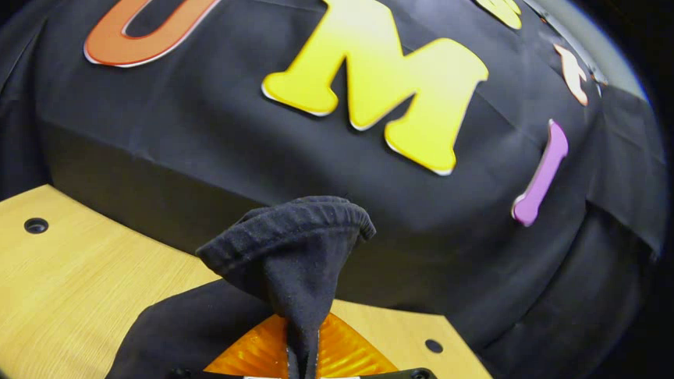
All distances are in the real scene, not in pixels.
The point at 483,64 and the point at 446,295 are 69.7 centimetres apart.
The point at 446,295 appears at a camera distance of 61.5 centimetres.
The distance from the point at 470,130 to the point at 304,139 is 35.0 centimetres.
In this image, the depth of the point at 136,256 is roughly 39.1 centimetres.
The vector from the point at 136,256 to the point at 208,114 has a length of 37.4 centimetres.
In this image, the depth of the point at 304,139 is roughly 40.6 centimetres.
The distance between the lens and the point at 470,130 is 47.2 centimetres.
